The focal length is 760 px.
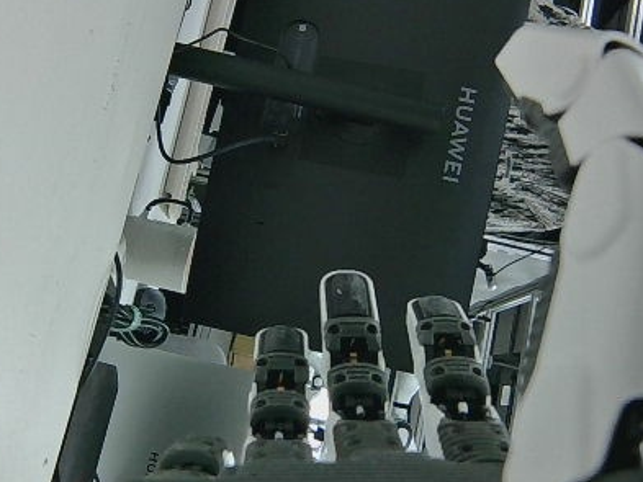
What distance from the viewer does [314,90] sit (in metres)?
0.756

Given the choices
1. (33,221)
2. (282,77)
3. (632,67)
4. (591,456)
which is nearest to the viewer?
(591,456)

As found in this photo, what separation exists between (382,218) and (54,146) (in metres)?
0.466

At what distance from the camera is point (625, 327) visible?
3.92 inches

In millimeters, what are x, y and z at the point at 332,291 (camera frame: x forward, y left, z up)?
(264, -4, -18)

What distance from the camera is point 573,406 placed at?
0.329 ft

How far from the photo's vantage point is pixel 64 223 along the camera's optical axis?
46.4 cm

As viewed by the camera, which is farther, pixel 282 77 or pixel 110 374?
pixel 110 374

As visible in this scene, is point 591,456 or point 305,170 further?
point 305,170

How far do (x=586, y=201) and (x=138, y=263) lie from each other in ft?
2.773

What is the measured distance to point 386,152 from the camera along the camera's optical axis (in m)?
0.834

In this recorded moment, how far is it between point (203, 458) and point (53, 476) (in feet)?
1.476

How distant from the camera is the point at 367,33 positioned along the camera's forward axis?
33.47 inches

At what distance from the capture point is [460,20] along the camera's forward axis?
2.771 ft

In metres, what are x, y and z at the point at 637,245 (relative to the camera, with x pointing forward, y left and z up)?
(0.103, -0.042, -0.001)

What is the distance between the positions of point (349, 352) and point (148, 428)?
726mm

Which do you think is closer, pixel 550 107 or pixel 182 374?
pixel 550 107

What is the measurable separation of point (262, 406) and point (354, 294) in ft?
0.181

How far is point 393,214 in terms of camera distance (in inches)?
32.75

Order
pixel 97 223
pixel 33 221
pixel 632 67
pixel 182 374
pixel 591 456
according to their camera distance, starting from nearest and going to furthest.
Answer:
1. pixel 591 456
2. pixel 632 67
3. pixel 33 221
4. pixel 97 223
5. pixel 182 374

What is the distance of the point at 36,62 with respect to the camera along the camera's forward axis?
0.371 m

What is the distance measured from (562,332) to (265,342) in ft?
0.507

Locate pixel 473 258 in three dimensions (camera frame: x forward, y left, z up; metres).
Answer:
(0.827, -0.164, -0.020)
